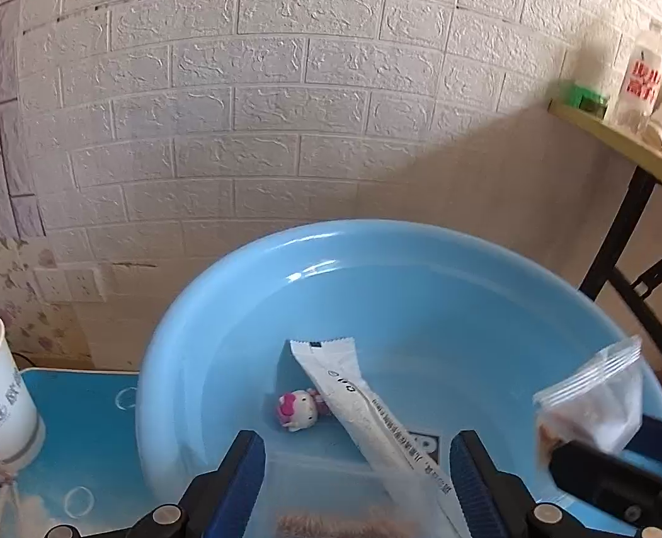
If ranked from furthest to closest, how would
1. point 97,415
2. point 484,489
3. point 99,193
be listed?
1. point 99,193
2. point 97,415
3. point 484,489

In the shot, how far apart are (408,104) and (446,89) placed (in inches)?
2.53

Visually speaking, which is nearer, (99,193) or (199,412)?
(199,412)

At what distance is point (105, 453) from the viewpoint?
195 mm

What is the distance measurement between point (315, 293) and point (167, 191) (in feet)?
1.584

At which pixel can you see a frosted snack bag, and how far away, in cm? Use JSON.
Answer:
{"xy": [593, 403], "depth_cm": 10.8}

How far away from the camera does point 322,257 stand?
24.0 cm

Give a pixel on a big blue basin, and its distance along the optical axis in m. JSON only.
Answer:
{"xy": [453, 300], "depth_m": 0.259}

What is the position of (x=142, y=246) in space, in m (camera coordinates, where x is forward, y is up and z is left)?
(0.668, 0.054, 0.352)

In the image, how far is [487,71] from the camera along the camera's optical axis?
0.517 meters

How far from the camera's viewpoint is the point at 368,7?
1.528 feet

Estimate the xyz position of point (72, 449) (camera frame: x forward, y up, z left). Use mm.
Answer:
(192, -108, 174)

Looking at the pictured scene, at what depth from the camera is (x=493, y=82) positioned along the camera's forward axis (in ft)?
1.727

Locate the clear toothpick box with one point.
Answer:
(347, 516)

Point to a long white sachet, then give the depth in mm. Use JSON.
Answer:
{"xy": [385, 441], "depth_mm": 197}

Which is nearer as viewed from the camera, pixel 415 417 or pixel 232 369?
pixel 232 369

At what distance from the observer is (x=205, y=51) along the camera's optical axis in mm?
490

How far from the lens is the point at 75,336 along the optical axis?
2.563 feet

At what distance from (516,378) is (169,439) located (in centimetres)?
22.1

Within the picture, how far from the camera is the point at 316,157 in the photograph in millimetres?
601

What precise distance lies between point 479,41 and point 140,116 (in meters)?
0.527
